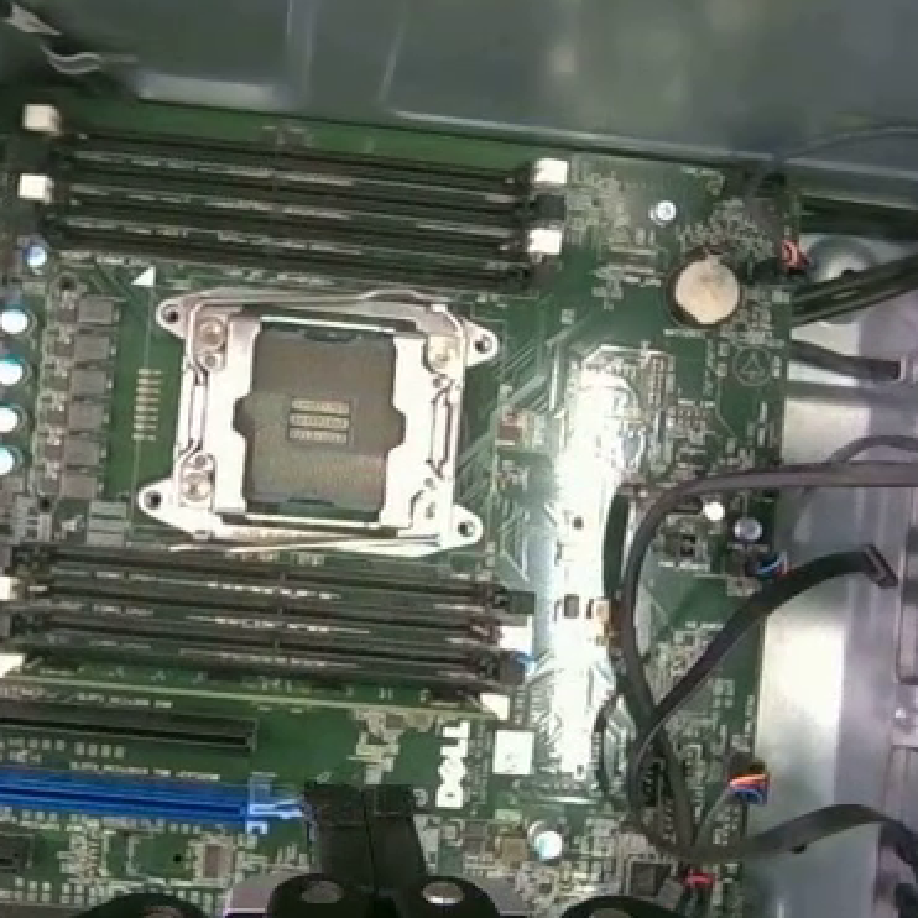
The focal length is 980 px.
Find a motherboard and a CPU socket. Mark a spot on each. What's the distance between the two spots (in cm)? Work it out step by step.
Motherboard: at (243, 424), depth ≈ 29.3 cm
CPU socket: at (320, 399), depth ≈ 29.4 cm
Offset in the image plane ≈ 2.4 cm
Depth offset = 29.4 − 29.3 = 0.1 cm
Total distance = √(offset in the image plane² + depth offset²) = √(2.4² + 0.1²) = 2.4 cm
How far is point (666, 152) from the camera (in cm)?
30.0
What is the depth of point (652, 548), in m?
0.299
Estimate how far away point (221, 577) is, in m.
0.292
